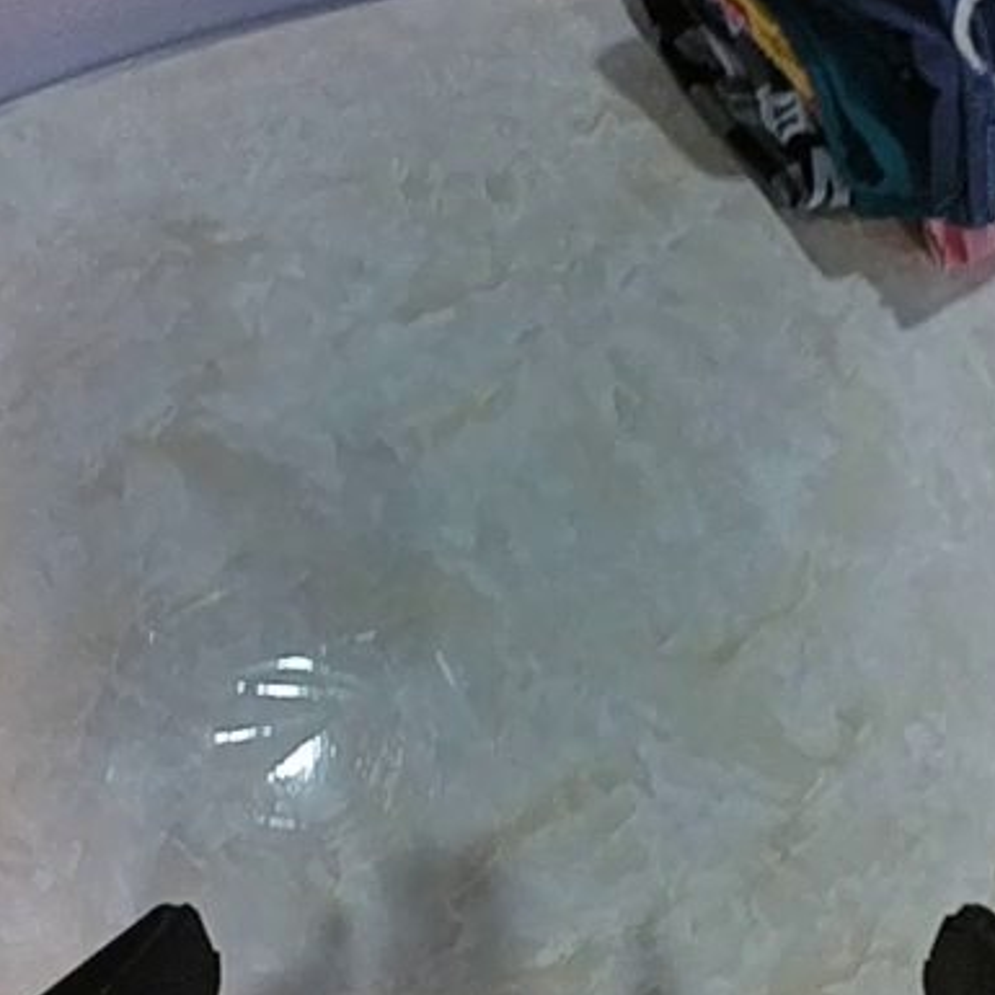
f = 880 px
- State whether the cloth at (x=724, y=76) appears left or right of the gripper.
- right
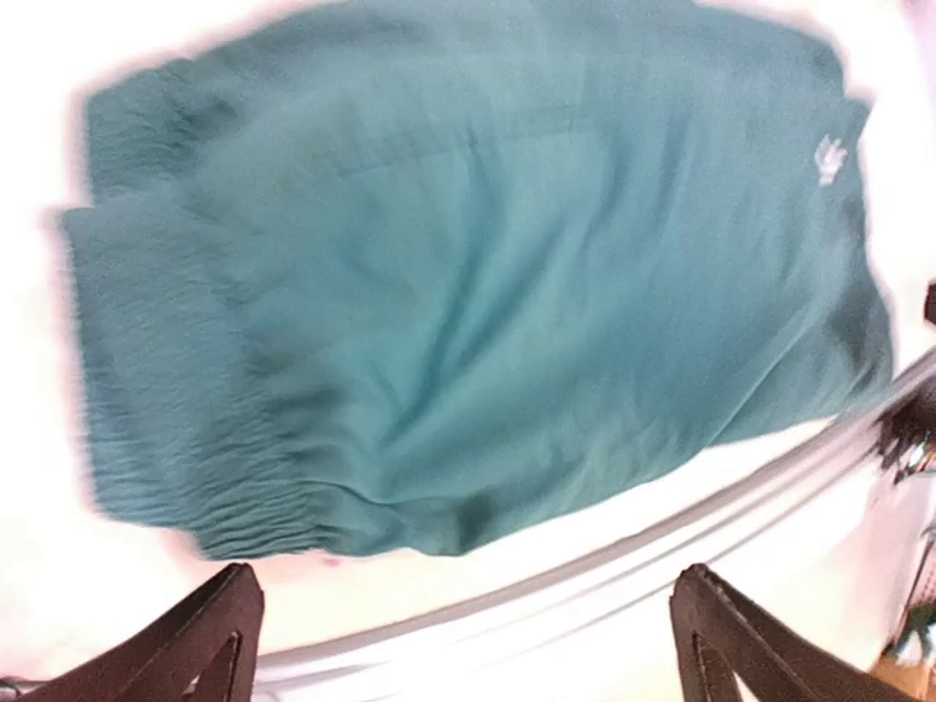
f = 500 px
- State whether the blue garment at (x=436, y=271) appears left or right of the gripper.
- left
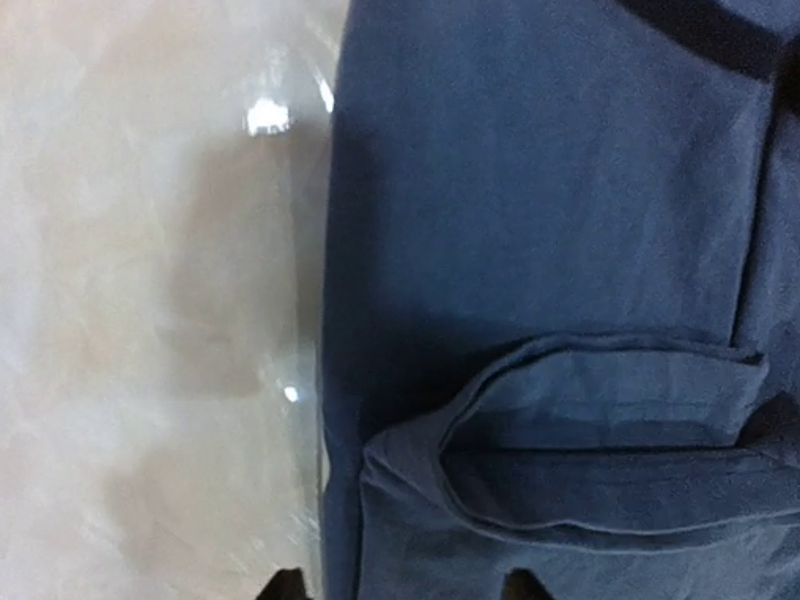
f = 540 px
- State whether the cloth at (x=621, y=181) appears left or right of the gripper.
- right
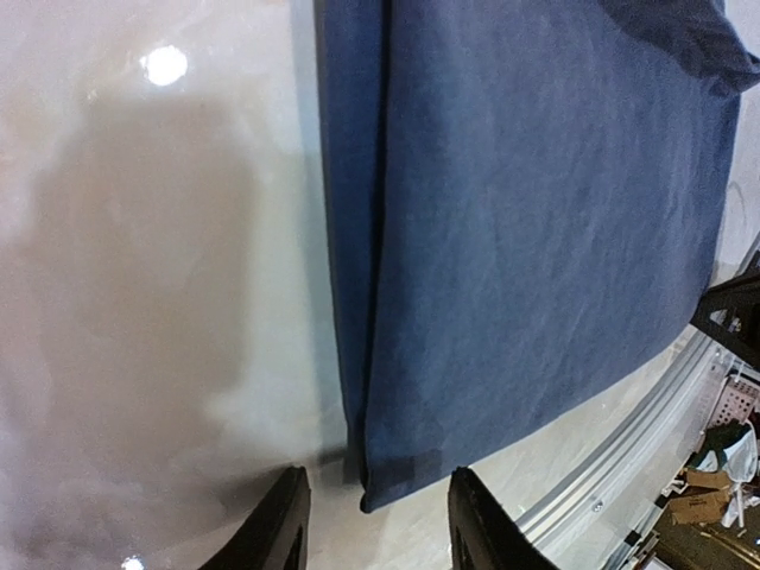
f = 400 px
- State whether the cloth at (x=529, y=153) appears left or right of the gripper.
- right
